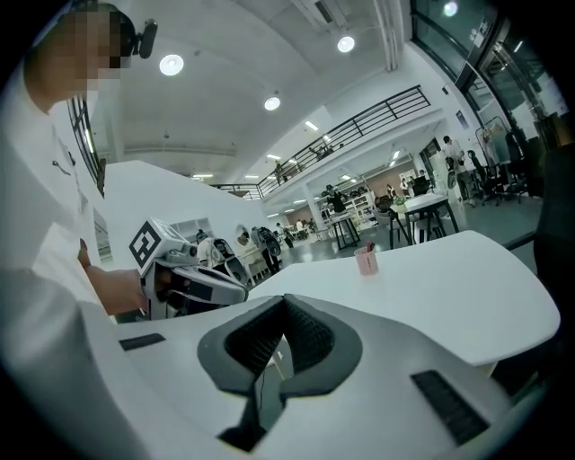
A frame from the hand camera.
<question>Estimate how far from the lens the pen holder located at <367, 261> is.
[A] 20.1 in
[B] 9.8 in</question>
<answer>[A]</answer>
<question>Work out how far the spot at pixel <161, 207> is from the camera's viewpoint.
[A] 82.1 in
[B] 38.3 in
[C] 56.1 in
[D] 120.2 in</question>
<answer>[A]</answer>
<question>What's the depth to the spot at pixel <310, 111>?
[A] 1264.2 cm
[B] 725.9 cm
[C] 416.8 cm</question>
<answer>[C]</answer>
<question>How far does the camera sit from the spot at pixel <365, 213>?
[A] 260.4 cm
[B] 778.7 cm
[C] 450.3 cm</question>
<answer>[C]</answer>
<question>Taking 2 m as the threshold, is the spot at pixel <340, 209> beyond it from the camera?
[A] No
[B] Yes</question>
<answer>[B]</answer>
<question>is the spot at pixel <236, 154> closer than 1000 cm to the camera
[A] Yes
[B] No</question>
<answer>[A]</answer>
